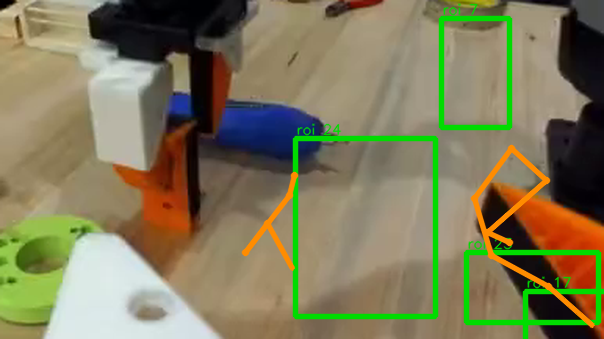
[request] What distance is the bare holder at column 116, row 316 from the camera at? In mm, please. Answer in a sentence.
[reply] The bare holder at column 116, row 316 sits about 128 millimeters away.
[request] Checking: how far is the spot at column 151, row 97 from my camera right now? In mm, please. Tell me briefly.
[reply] 305 millimeters.
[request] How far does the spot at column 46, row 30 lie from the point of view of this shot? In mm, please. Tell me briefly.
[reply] Maybe 687 millimeters.
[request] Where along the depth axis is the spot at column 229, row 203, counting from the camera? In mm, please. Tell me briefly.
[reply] Estimated at 455 millimeters.
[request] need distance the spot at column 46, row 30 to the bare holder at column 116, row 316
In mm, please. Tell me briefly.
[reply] approx 661 millimeters
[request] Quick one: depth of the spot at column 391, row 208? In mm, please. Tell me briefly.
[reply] Close to 467 millimeters.
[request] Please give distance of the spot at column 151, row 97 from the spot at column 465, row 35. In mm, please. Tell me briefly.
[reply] ~581 millimeters
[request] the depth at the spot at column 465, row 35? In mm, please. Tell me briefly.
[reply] 786 millimeters from the camera.
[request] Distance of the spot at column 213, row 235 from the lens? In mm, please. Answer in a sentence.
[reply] I'd say 421 millimeters.
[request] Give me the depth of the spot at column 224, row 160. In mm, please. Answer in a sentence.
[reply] The depth is 505 millimeters.
